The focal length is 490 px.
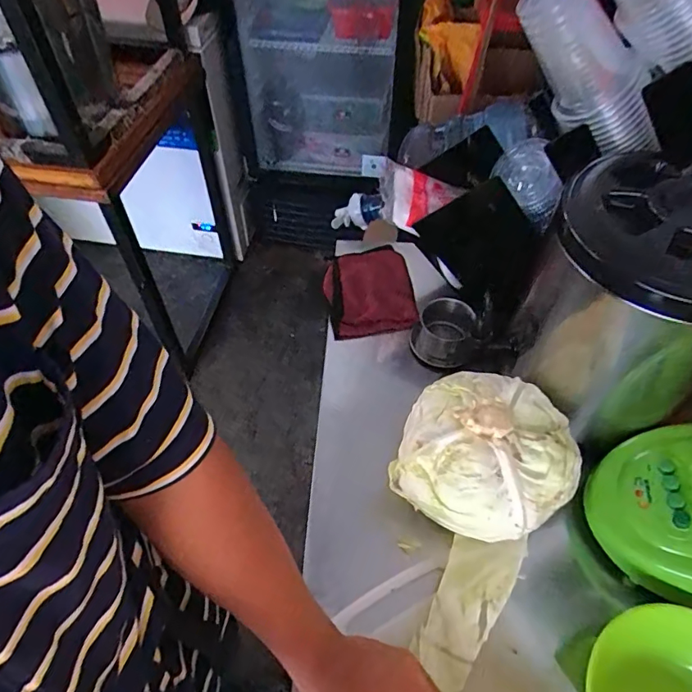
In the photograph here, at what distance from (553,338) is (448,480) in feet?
0.698

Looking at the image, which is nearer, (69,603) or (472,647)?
(69,603)

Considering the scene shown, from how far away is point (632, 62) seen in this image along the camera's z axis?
0.500m

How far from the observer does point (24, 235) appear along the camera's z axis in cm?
24.7

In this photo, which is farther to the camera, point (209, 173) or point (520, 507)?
point (209, 173)

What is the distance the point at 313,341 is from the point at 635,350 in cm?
126.5

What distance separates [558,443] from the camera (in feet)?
1.582

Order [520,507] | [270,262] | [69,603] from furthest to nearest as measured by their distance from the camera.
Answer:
[270,262]
[520,507]
[69,603]

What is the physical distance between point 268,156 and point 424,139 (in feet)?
2.838

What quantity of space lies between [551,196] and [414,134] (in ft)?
1.613

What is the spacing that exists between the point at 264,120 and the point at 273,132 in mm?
44

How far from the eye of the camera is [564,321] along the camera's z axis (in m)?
0.540

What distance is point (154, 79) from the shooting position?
120.8 cm

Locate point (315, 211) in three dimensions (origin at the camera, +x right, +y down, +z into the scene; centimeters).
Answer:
(-10.9, -47.6, 173.9)

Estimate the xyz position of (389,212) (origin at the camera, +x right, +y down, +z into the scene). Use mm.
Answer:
(55, -167, 614)

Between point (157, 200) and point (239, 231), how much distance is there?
1.023 feet

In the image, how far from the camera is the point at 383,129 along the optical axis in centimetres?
158.6

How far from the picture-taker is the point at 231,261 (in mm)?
1839

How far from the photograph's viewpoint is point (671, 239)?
420 mm

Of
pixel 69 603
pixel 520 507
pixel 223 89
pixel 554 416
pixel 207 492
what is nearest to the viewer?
pixel 69 603

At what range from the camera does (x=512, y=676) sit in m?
0.449

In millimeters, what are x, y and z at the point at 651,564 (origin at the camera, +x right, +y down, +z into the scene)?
(294, 210, 471)

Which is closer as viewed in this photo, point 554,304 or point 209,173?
point 554,304
